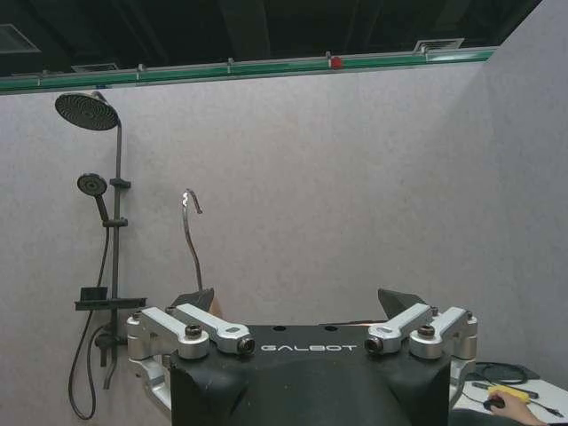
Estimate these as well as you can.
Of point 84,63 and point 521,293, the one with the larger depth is point 84,63.
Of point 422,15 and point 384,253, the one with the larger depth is point 422,15.
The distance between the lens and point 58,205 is 5.5 feet.
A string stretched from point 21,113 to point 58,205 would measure 1.8 feet.
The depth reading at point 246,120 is 5.7 feet.
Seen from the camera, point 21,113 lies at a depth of 5.8 feet.
